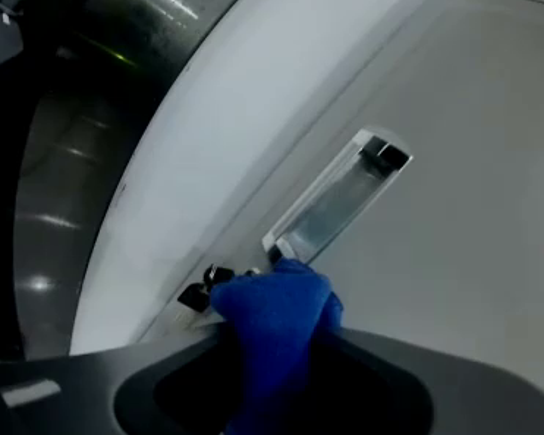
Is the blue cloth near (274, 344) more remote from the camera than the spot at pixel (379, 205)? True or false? false
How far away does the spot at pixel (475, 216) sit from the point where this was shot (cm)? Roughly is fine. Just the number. 7
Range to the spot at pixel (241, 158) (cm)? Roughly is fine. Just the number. 21
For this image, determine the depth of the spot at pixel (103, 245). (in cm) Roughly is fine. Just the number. 20
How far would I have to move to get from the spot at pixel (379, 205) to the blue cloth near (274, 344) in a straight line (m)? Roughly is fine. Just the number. 0.08
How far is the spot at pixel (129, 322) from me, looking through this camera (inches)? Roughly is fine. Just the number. 11
